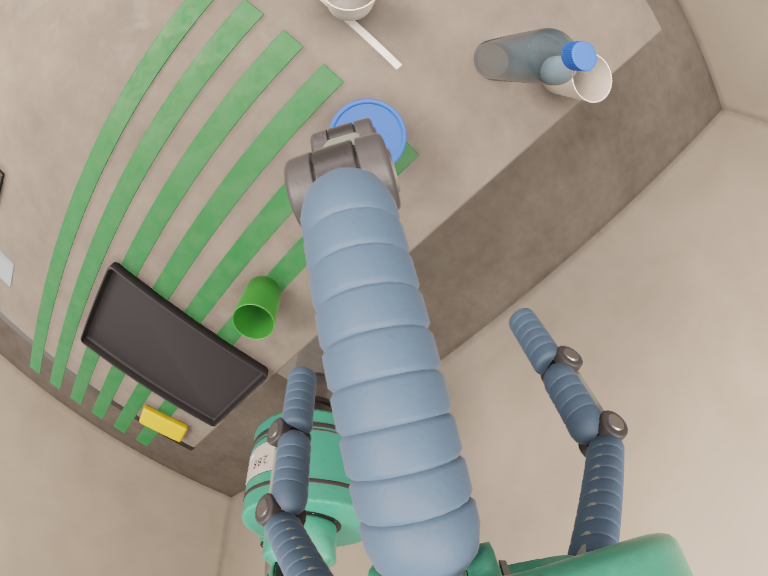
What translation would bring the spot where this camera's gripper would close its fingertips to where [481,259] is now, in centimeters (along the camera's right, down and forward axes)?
(42.6, -13.0, 141.0)

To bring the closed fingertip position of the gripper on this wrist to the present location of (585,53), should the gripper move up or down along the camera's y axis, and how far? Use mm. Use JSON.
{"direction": "up", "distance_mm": 232}

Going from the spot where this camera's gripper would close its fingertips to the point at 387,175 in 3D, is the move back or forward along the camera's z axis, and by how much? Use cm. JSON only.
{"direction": "back", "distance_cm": 11.9}

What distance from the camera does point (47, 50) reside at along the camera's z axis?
0.37 meters

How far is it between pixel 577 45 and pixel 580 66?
0.02 meters

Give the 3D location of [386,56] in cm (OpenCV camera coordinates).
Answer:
(0.4, -35.0, 47.9)

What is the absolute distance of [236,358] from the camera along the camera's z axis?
0.76m

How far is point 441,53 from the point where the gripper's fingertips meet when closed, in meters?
0.48

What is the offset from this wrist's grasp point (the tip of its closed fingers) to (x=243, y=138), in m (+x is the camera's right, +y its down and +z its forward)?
(-0.231, -0.244, 0.352)

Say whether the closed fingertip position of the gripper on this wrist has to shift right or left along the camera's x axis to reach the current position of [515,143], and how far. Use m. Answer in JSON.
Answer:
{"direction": "right", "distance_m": 0.220}

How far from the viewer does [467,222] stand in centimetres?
148.7

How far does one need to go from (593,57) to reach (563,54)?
1.23 inches

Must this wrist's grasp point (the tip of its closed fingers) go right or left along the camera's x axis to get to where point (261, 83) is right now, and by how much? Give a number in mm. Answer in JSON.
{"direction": "left", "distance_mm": 194}

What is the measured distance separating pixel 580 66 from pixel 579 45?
0.86 inches

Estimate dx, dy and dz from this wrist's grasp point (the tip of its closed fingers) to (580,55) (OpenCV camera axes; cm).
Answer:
(18.5, -22.9, 9.5)

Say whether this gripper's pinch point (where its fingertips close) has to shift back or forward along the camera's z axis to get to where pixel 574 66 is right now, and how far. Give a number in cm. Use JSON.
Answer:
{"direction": "forward", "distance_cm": 10.6}

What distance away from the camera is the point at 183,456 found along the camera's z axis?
7.388ft

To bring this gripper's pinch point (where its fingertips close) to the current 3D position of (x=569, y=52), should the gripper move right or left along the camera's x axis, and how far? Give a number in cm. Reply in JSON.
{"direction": "right", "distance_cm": 17.5}

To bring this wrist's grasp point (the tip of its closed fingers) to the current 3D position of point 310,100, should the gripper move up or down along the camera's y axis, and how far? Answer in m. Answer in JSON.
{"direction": "up", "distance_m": 0.291}

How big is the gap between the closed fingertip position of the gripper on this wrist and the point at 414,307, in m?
0.13
